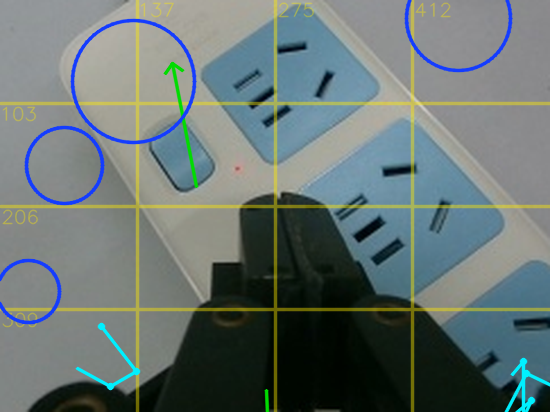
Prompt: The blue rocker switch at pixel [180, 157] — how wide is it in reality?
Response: about 1.2 centimetres

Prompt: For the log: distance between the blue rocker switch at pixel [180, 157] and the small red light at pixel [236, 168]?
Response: about 1.5 centimetres

